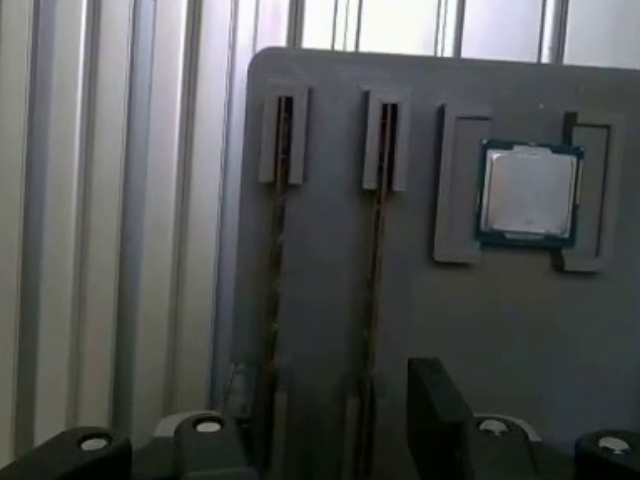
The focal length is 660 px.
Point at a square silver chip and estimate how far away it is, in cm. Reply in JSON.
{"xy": [527, 193], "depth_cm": 23.4}
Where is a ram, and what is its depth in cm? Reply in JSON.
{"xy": [375, 246], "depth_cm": 24.8}
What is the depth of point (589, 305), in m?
0.247
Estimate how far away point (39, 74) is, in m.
0.260
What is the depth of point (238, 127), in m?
0.257
